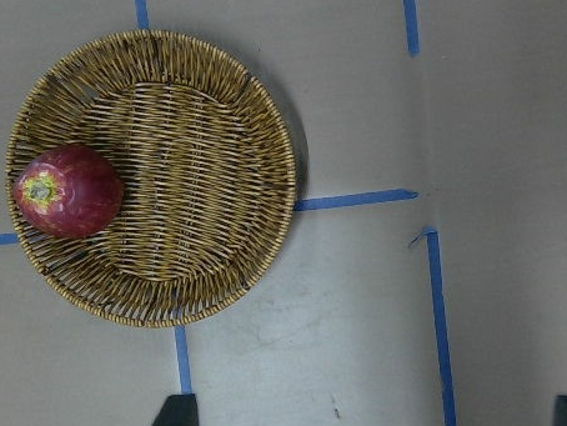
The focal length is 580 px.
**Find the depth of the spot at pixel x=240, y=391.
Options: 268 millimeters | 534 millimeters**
534 millimeters

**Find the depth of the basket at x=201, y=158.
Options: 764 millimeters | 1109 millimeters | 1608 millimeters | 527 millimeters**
527 millimeters

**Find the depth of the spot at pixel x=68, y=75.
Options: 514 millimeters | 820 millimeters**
514 millimeters

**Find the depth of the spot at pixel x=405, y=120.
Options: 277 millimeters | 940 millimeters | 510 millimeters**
510 millimeters

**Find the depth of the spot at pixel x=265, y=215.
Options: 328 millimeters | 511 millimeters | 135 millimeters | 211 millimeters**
511 millimeters

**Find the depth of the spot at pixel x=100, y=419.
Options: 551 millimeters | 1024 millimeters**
551 millimeters

